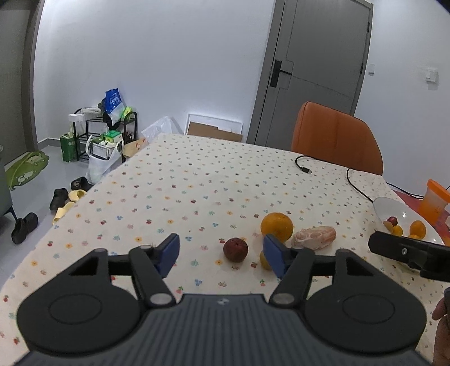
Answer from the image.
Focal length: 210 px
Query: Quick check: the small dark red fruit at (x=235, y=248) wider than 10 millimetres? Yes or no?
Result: yes
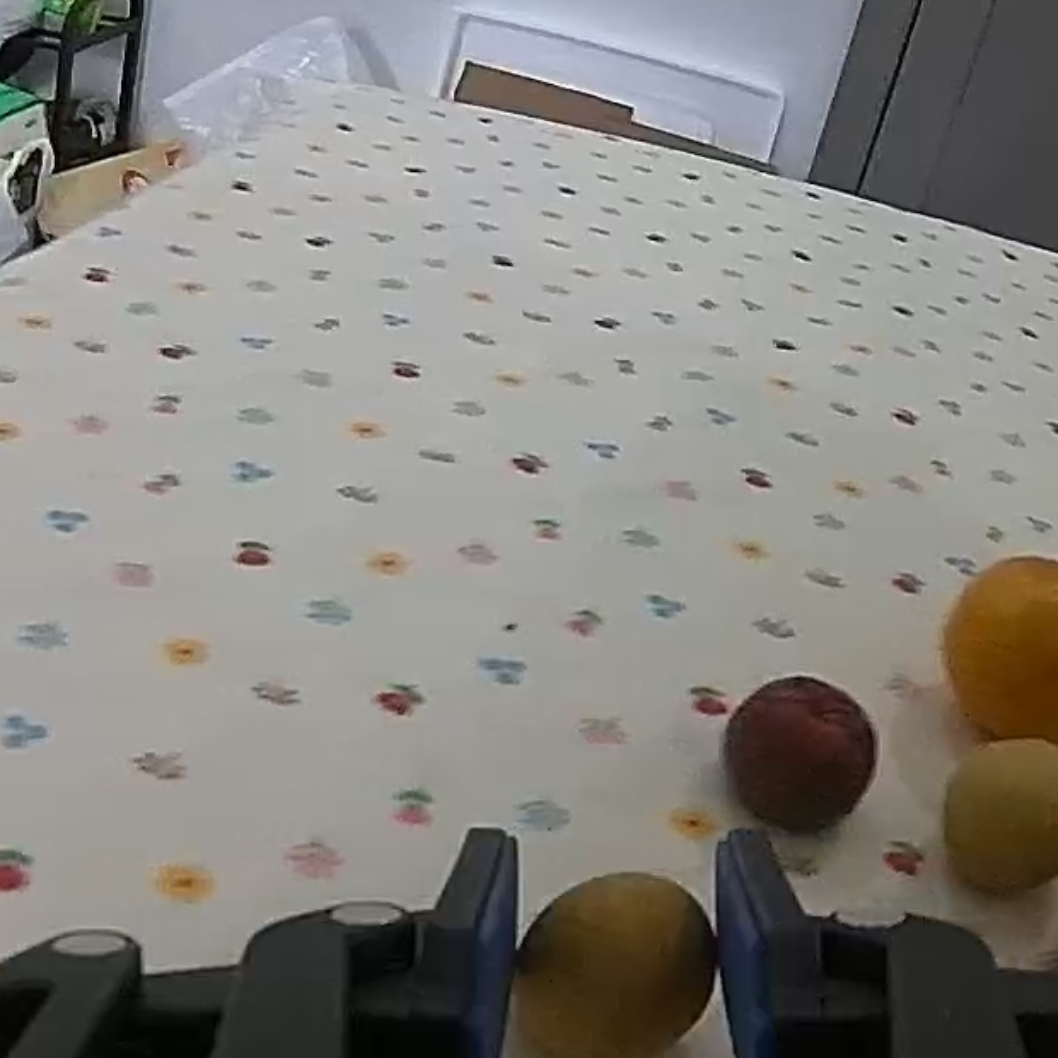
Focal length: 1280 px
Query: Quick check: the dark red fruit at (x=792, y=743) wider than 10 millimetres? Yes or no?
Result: yes
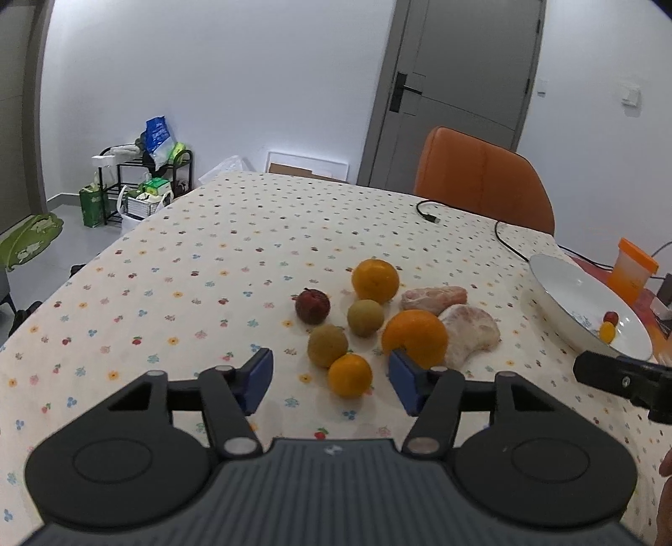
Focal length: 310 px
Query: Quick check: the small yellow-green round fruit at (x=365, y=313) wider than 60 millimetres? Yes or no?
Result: no
